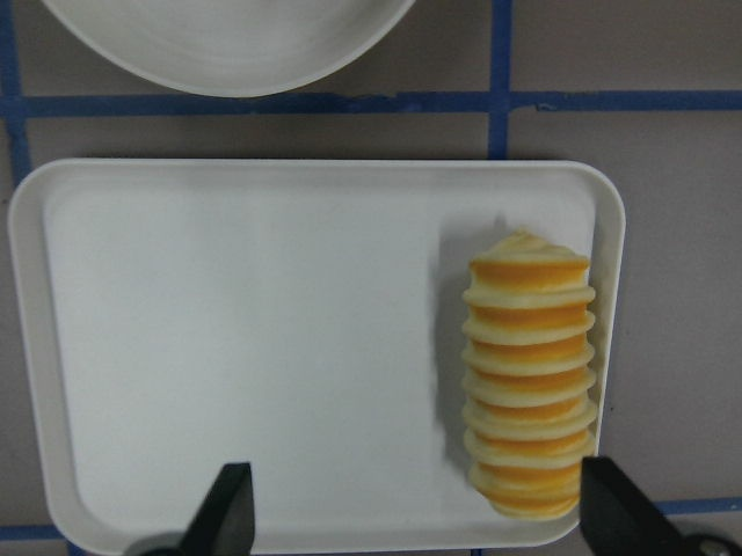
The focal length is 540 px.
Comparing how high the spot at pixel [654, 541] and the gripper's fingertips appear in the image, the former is lower.
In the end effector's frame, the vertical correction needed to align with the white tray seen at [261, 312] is 0.025 m up.
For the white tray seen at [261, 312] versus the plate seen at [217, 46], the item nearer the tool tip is the white tray.
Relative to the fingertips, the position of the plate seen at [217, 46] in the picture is higher.
